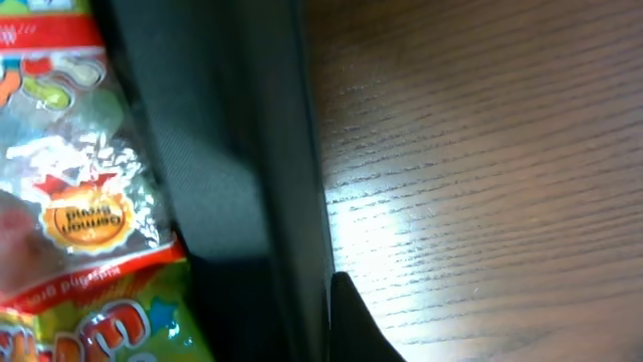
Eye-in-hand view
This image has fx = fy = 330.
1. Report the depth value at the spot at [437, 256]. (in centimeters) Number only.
13
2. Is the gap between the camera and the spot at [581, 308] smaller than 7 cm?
no
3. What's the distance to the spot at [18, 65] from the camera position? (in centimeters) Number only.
8
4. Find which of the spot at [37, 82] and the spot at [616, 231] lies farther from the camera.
spot at [616, 231]
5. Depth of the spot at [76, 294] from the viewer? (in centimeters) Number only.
9
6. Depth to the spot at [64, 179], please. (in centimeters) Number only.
9
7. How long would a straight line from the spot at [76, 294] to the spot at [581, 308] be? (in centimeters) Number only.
19
